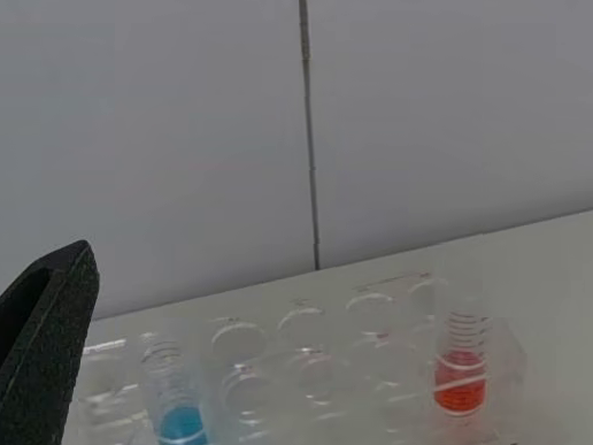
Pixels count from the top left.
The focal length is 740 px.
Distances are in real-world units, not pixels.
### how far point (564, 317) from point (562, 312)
It's about 0.6 cm.

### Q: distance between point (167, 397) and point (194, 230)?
They're about 12.9 cm apart.

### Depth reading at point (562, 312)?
Looks like 50.7 cm.

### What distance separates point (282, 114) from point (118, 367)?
I get 18.2 cm.

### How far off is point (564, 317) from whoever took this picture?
50.3 cm from the camera.

